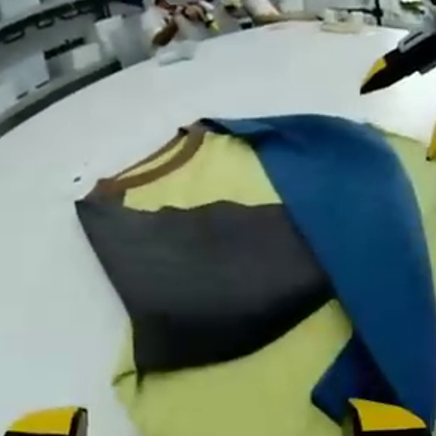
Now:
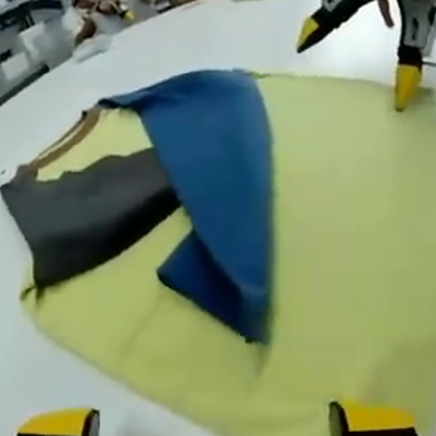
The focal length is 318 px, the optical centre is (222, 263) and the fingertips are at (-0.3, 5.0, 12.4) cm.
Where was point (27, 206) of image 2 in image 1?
[115, 242]
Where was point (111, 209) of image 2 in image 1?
[239, 282]
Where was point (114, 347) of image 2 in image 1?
out of view
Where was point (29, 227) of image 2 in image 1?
[122, 279]
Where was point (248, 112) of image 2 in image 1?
[397, 186]
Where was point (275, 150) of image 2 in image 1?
[426, 237]
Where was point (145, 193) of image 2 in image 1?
[284, 270]
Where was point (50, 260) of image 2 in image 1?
[158, 339]
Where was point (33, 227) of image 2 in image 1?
[129, 282]
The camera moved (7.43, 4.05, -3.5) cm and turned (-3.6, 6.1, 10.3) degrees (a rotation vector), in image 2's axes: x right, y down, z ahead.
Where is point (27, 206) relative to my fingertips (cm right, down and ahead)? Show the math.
Match in image 1: (115, 242)
Lens distortion: too large to triangulate
Estimated depth ≈ 25.1 cm
Right of the camera ≈ -18.1 cm
Down from the camera ≈ -5.3 cm
From the fingertips = (right, down, depth) - fingertips = (-18.1, -5.3, 25.1) - (-0.3, 5.0, 12.4) = (-17.8, -10.3, 12.7) cm
Between the fingers? no
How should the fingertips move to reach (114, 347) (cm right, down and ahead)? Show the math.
Match in image 1: out of view, so can't triangulate
Estimated depth ≈ 16.0 cm
Right of the camera ≈ -5.8 cm
Down from the camera ≈ 4.5 cm
From the fingertips = (right, down, depth) - fingertips = (-5.8, 4.5, 16.0) - (-0.3, 5.0, 12.4) = (-5.5, -0.5, 3.6) cm
Between the fingers? no
